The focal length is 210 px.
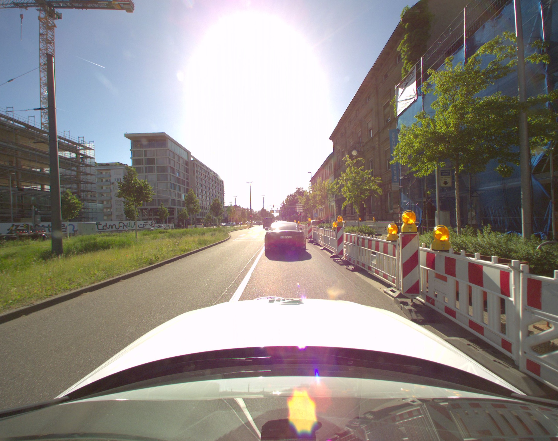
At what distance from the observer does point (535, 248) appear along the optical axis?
4.77 meters

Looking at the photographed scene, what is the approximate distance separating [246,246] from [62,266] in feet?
24.5

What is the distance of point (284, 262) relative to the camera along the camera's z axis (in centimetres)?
755

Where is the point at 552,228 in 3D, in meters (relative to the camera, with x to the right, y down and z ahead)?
(7.95, 0.27, 6.16)

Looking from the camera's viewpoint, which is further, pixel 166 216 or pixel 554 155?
pixel 166 216

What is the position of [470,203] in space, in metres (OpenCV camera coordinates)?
(7.84, -0.66, 8.71)

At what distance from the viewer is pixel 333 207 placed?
37.5 meters

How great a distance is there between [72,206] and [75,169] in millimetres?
37003

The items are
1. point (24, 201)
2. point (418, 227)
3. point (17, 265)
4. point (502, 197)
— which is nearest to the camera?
point (17, 265)

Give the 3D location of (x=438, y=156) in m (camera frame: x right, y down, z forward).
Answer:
(5.49, -2.18, 7.37)

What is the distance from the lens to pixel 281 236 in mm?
9117

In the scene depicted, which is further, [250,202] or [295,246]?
[250,202]

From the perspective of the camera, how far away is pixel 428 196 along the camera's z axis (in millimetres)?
11295

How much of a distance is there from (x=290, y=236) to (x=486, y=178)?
8089mm

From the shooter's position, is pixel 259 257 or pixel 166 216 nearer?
pixel 259 257

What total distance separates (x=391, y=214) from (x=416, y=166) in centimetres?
1070

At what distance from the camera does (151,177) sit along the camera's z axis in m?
78.5

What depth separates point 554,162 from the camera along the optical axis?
7.23 meters

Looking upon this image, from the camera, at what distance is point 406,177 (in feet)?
43.2

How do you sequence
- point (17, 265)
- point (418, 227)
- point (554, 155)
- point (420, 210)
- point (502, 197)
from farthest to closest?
point (420, 210), point (418, 227), point (502, 197), point (17, 265), point (554, 155)

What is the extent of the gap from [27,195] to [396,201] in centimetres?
5921

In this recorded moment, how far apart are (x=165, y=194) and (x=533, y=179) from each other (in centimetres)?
8899

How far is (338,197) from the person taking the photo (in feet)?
110
